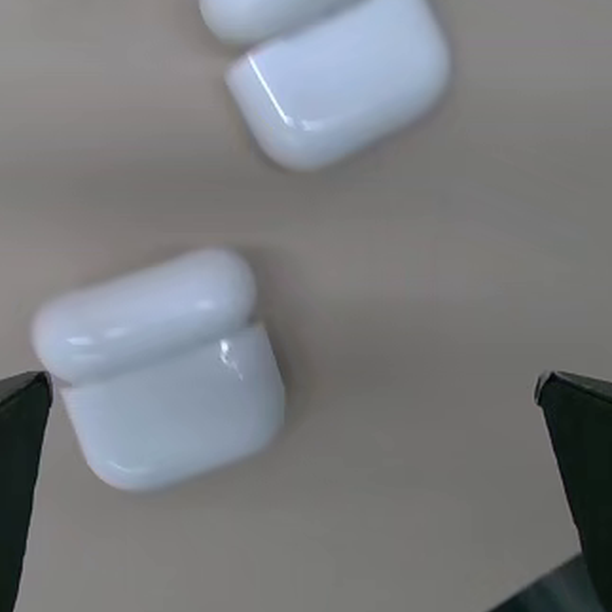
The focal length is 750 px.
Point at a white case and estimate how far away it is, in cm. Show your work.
Location: (163, 368)
Endpoints: (66, 408), (268, 339)
Apparent span = √((268 − 66)² + (408 − 339)²) = 213 px
Real span ≈ 4.8 cm
Depth = focal length × real span ÷ apparent span = 750 × 4.8 ÷ 213 = 16.9 cm
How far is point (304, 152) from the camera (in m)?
0.16
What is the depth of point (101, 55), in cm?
16.2
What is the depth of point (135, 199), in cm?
16.6
